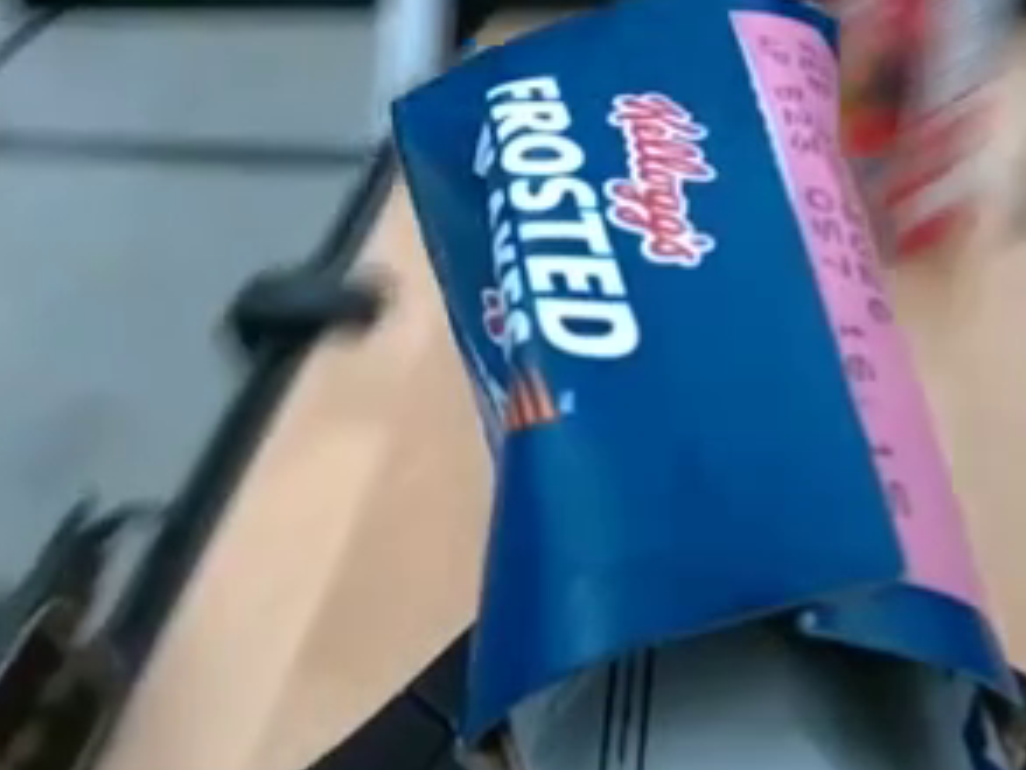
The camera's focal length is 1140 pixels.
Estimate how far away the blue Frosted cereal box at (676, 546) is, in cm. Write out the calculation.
Real size ≈ 3.0 cm
Edge pixels: (480, 601), (946, 472)
Size in pixels = √((946 - 480)² + (601 - 472)²) = 484 px
Distance from the camera = focal length · real size / size in pixels = 1140 · 3.0 / 484 = 7.1 cm
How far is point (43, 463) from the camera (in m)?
1.553
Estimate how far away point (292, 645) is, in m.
0.328
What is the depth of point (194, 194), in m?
2.008
